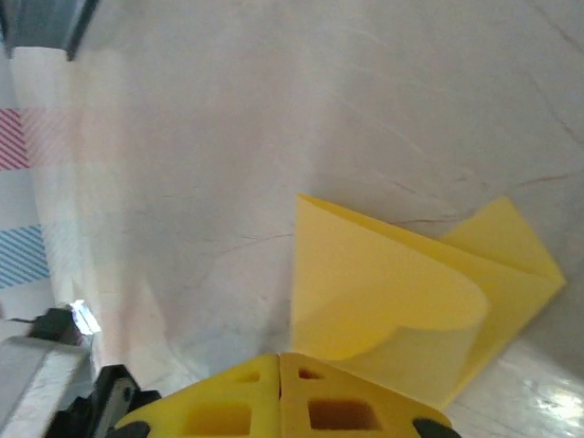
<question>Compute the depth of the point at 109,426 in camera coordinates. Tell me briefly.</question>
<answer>About 16.8 centimetres from the camera.</answer>
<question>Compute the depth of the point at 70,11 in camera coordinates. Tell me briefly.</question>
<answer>About 25.4 centimetres from the camera.</answer>
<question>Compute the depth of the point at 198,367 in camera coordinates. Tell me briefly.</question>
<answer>About 23.1 centimetres from the camera.</answer>
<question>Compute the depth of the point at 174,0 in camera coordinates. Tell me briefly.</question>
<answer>About 18.1 centimetres from the camera.</answer>
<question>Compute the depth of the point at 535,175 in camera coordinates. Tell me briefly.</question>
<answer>About 8.6 centimetres from the camera.</answer>
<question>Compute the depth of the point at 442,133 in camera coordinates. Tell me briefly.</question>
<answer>About 9.9 centimetres from the camera.</answer>
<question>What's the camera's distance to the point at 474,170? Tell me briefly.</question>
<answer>Estimated at 9.5 centimetres.</answer>
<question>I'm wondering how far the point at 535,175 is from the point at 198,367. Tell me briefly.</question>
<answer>I'd say 20.0 centimetres.</answer>
